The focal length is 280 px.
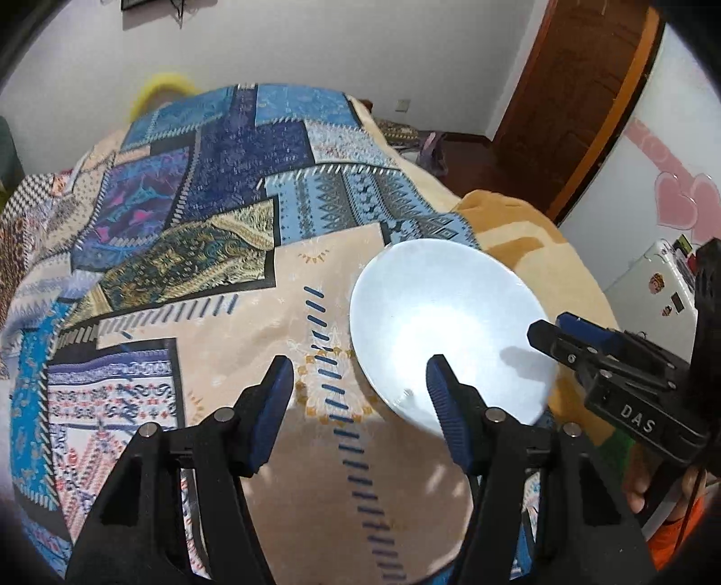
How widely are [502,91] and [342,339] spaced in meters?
2.243

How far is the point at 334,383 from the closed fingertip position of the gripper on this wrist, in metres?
0.046

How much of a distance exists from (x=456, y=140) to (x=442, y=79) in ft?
1.869

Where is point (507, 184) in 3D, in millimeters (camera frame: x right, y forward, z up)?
(987, 1588, 717)

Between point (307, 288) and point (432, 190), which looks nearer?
point (307, 288)

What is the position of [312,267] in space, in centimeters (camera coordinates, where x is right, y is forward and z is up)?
(-3.5, 19.8, 1.7)

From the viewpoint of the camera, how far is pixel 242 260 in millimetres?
210

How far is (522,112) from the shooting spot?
1.403 metres

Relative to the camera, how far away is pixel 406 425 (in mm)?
159

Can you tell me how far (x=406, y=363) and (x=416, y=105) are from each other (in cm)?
173.2

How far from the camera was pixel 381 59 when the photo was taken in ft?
3.475

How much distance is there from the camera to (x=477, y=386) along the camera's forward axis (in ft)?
0.592

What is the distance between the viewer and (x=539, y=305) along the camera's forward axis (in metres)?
0.179

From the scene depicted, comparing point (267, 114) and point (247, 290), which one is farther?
point (267, 114)

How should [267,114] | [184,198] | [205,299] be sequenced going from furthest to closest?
[267,114]
[184,198]
[205,299]

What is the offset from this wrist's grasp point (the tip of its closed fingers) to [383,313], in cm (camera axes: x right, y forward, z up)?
(1.5, 4.8, 2.0)

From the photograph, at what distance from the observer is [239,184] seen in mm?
325

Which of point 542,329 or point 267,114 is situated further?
point 267,114

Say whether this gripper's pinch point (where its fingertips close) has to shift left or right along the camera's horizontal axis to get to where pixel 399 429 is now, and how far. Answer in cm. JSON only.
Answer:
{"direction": "right", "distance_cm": 2.4}

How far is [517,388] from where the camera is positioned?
0.520 feet

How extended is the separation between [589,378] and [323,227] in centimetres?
27.0

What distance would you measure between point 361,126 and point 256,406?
510 millimetres

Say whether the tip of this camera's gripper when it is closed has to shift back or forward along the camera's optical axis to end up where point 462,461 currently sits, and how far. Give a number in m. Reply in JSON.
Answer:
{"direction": "back", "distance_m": 0.065}

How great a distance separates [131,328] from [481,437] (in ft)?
0.727

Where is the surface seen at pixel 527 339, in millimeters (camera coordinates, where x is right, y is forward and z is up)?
(122, 174, -36)

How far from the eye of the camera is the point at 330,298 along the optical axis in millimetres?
194

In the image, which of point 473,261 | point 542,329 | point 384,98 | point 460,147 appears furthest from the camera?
point 460,147
